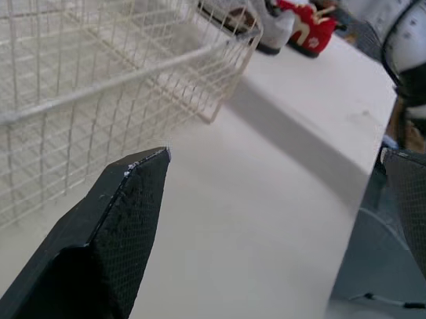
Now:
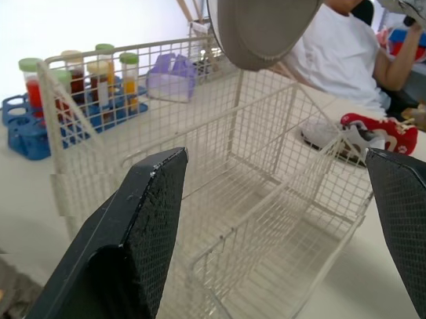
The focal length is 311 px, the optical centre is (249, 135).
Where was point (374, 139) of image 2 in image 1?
[282, 17]
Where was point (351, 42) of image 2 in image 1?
out of view
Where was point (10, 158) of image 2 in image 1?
out of view
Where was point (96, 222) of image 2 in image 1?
on the gripper
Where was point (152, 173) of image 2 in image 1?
on the gripper
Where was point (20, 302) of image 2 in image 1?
out of view
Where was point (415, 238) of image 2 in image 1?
on the gripper
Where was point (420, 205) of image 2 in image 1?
on the gripper
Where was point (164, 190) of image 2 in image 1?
on the gripper
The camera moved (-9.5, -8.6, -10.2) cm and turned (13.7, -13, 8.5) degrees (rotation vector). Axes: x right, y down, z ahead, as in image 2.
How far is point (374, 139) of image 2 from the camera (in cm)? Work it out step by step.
In image 1: (282, 17)
Lens distortion: small
With the camera's turn undone = (282, 17) rotated by (-13.7, 13, -8.5) degrees = (340, 85)
Shift in y = 85 - 139 = -54 px
Pixels from centre = 85 - 135 = -50 px
Depth = (focal length * move down - pixels from centre * move ahead) / shift = (311 * (-8.6) - (-50) * (-10.2)) / (-54) = (-2674.6 - 510) / (-54) = -3184.6 / (-54) = 59.0 cm
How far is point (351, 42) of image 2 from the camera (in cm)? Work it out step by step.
In image 1: out of view, so can't triangulate
Depth ~ 111.7 cm
